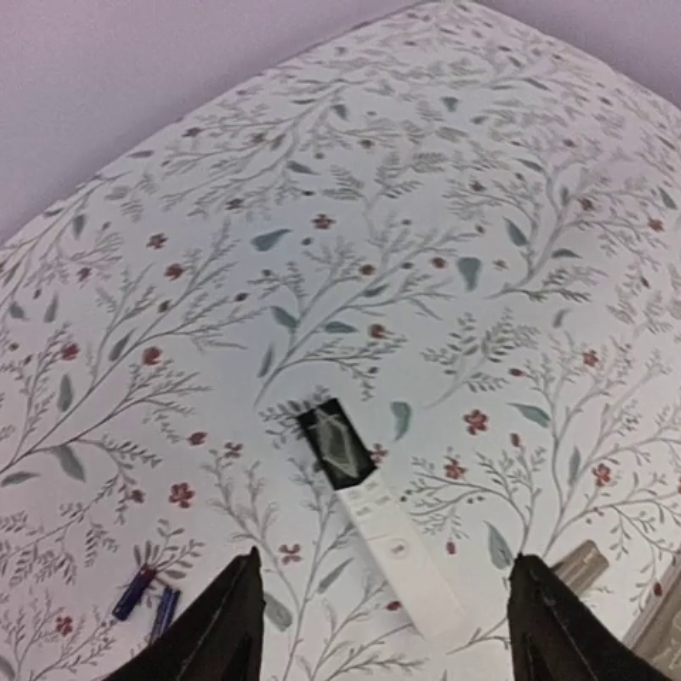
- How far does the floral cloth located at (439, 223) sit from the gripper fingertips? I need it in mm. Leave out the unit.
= 334
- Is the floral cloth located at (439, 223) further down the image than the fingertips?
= no
